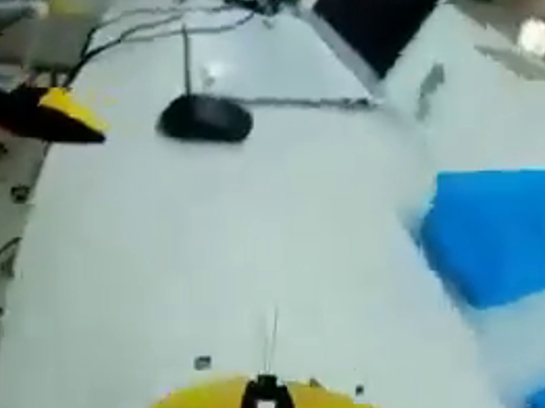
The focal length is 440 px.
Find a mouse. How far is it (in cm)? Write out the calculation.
Position in the image: (196, 117)
Opposite edges: (161, 115), (250, 120)
Size in the image = √((250 − 161)² + (120 − 115)²) = 89 px
Real size ≈ 7.1 cm
Distance = focal length × real size ÷ size in the image = 440 × 7.1 ÷ 89 = 35.1 cm
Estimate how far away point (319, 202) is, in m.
0.306
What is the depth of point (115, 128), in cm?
33.0
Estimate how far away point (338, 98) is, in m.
0.405
